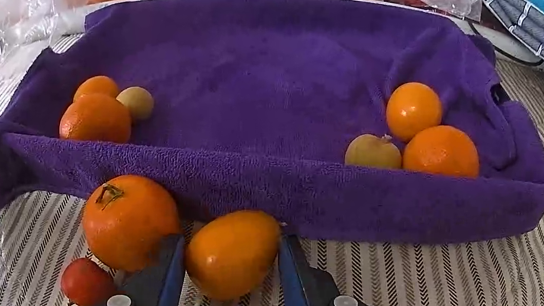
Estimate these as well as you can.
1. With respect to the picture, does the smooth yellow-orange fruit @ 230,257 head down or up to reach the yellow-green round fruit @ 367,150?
up
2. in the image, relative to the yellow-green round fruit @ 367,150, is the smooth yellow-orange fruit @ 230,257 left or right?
left
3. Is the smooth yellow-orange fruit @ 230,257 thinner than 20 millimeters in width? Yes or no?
No
